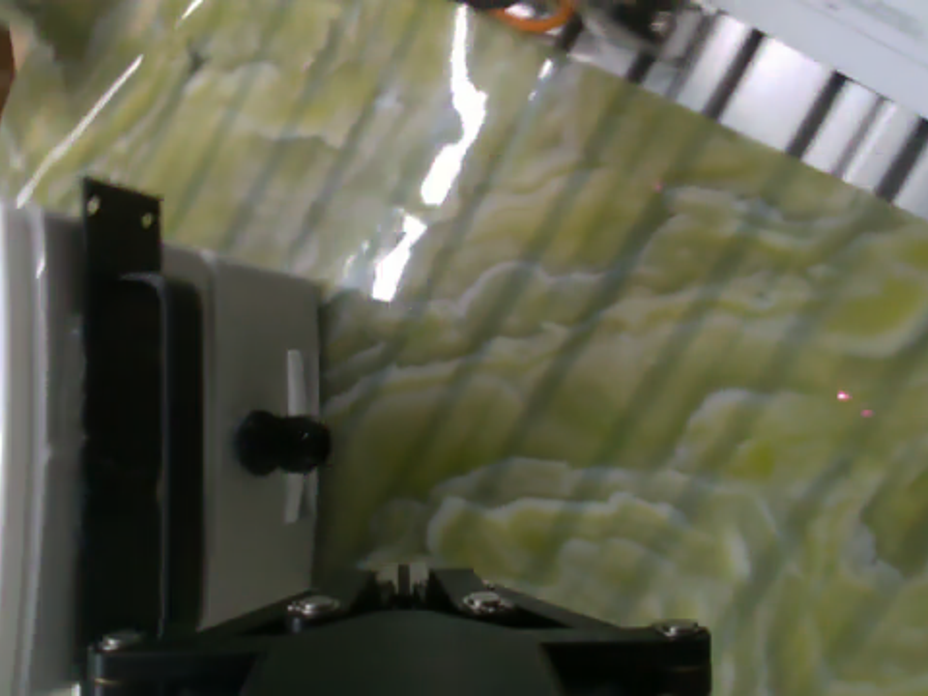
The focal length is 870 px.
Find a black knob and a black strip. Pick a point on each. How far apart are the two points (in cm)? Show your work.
Black knob: pixel (281, 441), depth ≈ 37.2 cm
Black strip: pixel (896, 176), depth ≈ 36.0 cm
Difference in the image plane ≈ 27.7 cm
Depth difference = 37.2 - 36.0 = 1.2 cm
Distance = √(difference in the image plane² + depth difference²) = √(27.7² + 1.2²) = 27.7 cm
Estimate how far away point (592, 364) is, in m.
0.40
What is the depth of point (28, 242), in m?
0.29
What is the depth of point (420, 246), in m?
0.44
